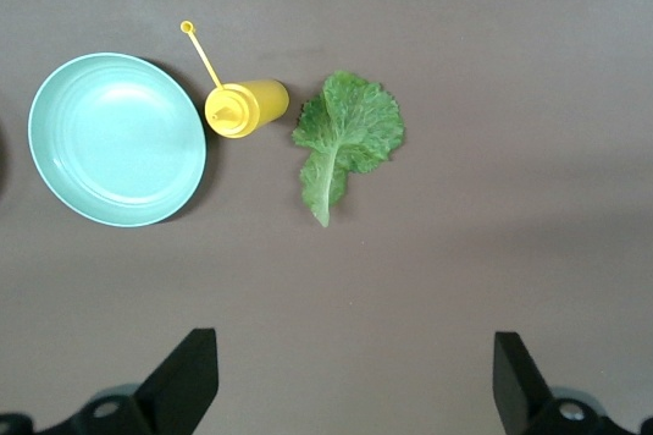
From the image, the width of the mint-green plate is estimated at eight inches.
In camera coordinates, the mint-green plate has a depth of twenty-two inches.
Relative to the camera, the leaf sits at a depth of twenty-one inches.
